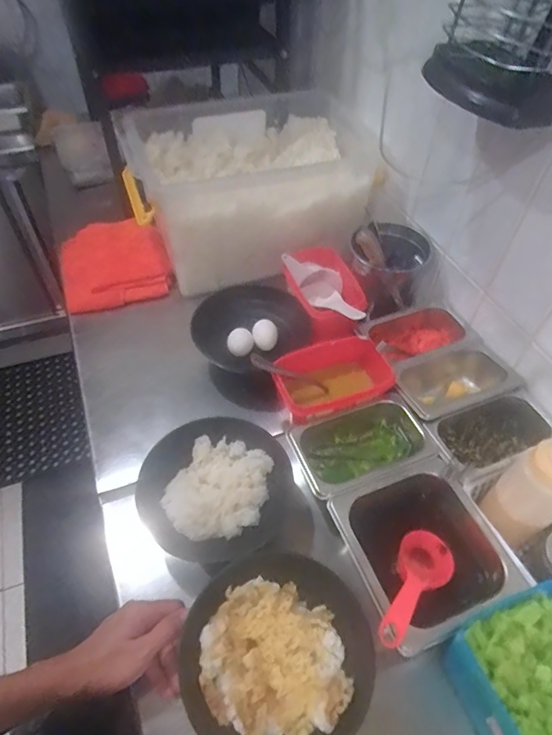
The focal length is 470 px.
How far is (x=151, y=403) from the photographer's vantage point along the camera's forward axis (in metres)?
0.72

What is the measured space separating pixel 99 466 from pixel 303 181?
0.53 meters

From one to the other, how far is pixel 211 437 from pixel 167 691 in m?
0.28

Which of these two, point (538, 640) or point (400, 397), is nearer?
point (538, 640)

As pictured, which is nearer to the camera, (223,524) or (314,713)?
(314,713)

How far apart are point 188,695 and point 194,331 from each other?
0.48 metres

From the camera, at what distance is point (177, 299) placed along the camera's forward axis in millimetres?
874

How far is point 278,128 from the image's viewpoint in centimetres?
95.8

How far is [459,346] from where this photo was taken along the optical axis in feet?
2.31

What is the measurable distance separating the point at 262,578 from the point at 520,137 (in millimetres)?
592

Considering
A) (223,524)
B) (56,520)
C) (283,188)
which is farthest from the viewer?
(56,520)

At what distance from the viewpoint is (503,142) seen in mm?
589

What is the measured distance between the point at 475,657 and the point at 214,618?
0.25 meters

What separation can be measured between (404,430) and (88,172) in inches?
36.61

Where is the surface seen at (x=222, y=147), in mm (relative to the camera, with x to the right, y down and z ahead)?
(-101, -419, 895)

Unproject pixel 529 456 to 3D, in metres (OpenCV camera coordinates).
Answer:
(0.268, 0.095, 0.499)

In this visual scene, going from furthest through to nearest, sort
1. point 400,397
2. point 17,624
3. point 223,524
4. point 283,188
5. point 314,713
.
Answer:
point 17,624, point 283,188, point 400,397, point 223,524, point 314,713

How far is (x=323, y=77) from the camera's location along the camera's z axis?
0.98 meters

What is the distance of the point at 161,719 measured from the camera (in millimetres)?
474

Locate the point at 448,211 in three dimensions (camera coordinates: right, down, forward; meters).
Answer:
(0.268, -0.243, 0.734)

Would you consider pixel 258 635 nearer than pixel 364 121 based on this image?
Yes

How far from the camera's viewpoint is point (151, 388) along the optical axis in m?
0.74

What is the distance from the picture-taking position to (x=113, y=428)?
68.9 cm
